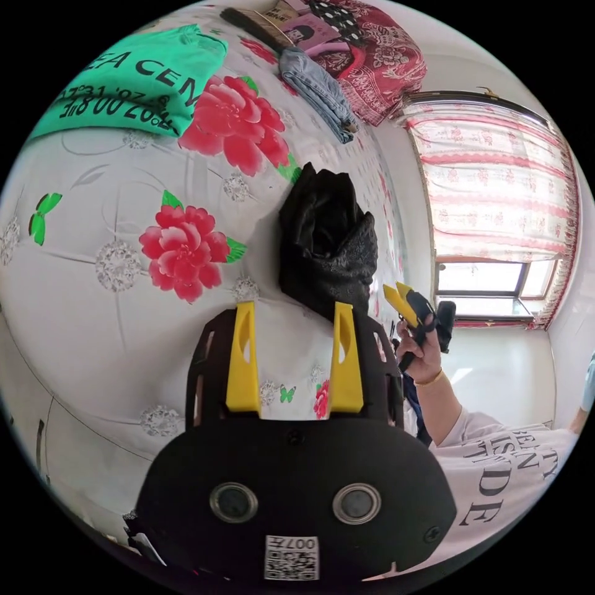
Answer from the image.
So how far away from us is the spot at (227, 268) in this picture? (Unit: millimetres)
168 millimetres
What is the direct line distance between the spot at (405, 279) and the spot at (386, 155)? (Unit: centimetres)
150 centimetres
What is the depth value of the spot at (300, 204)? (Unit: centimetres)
23 centimetres
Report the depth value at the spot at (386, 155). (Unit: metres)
1.25 metres
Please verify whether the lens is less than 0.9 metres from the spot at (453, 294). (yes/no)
no
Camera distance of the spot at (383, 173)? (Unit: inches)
48 inches
